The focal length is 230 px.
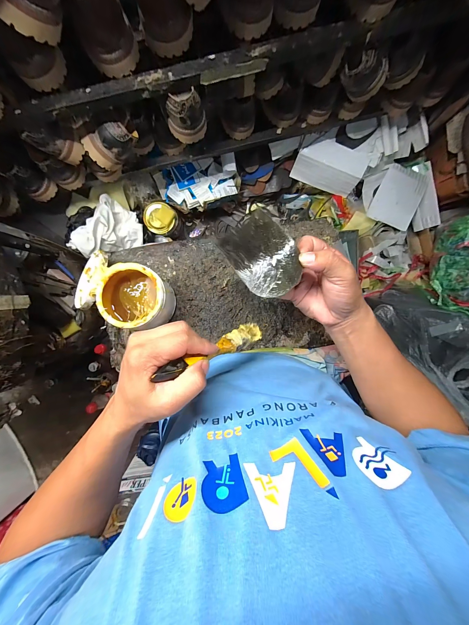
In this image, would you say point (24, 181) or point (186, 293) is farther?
point (24, 181)

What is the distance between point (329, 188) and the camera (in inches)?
30.94

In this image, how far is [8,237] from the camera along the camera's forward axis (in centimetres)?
47.2

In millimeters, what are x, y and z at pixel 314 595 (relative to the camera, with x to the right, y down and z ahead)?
(44, 155, 124)

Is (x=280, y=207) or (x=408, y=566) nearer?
(x=408, y=566)

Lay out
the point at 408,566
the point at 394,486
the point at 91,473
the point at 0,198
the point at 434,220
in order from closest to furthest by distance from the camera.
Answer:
the point at 408,566, the point at 394,486, the point at 91,473, the point at 0,198, the point at 434,220

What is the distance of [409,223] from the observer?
2.507 feet

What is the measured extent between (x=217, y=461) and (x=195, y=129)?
622 mm

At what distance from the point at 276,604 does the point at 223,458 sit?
0.098 m

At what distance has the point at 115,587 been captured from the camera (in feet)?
0.494

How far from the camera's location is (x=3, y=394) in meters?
0.912

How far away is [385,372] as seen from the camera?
298 millimetres

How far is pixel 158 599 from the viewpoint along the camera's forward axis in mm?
136

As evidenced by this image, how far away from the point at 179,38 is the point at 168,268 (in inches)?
15.08

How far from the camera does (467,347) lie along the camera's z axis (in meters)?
0.657

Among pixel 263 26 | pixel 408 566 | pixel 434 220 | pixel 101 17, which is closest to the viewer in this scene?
pixel 408 566

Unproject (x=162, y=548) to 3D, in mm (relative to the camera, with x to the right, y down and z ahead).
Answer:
(-51, 168, 161)

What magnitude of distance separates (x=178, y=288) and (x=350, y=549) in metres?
0.401

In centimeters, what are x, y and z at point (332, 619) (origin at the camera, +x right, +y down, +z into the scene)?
(5.0, 15.7, 11.6)

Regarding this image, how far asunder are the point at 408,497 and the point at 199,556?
0.157 meters

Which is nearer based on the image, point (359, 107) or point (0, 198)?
point (0, 198)

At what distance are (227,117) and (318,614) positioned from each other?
2.602 feet

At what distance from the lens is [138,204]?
76.3cm
